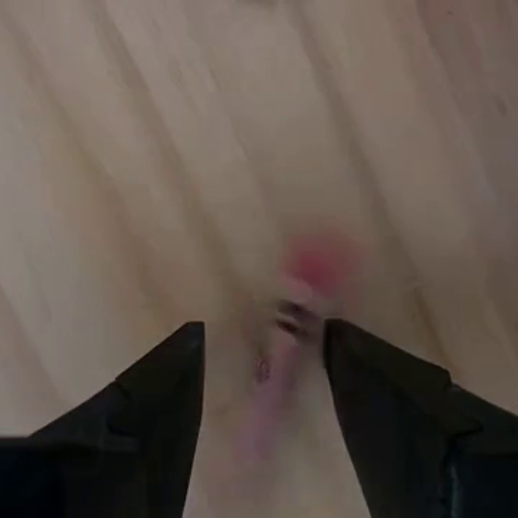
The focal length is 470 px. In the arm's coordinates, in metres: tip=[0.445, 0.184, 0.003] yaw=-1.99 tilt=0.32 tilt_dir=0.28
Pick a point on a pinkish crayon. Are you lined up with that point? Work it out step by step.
Pinkish crayon: pixel (305, 274)
Where the gripper would land: (276, 344)
Gap right in the picture ≈ 0.006 m
Gap up in the picture ≈ 0.018 m
Picture right, in the arm's axes = (cos(yaw), sin(yaw)) = (cos(-1.99), sin(-1.99)) = (-0.407, -0.913)
Picture up, in the arm's axes = (-sin(yaw), cos(yaw)) = (0.913, -0.407)
Move = gap right × picture right + gap up × picture up = 0.006 × (-0.407, -0.913) + 0.018 × (0.913, -0.407) = (0.014, -0.013) m
Target = tip + move = (0.445, 0.184) + (0.014, -0.013) = (0.459, 0.171) m
Distance to move = √(0.014² + (-0.013)²) = 0.019 m
Lined up (within 0.02 m)? 0.019 < 0.02, so yes
